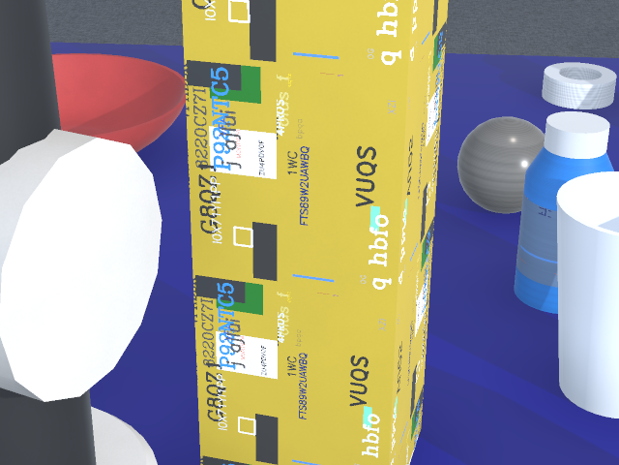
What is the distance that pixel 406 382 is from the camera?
422 mm

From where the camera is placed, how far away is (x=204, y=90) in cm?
36.2

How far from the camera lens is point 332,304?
383 millimetres

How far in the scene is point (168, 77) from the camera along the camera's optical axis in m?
0.78

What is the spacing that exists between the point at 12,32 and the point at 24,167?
37 millimetres

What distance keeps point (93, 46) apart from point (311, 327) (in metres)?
0.64

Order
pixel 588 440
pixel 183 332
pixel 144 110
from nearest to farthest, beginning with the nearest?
1. pixel 588 440
2. pixel 183 332
3. pixel 144 110

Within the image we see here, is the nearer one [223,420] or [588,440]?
[223,420]

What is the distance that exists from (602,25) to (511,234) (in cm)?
358.5

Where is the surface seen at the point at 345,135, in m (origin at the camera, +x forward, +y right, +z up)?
(0.355, 0.011, 0.030)

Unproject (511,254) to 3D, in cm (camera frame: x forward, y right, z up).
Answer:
(62.9, 11.2, -1.2)

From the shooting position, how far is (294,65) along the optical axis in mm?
350

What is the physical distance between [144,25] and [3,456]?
3.75 metres

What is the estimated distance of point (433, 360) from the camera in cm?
53.1

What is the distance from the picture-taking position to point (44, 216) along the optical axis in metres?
0.31

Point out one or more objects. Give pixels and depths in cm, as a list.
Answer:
- ball [498,162]: 64.3 cm

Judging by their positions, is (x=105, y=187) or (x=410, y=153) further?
(x=410, y=153)

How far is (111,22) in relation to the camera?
158.08 inches
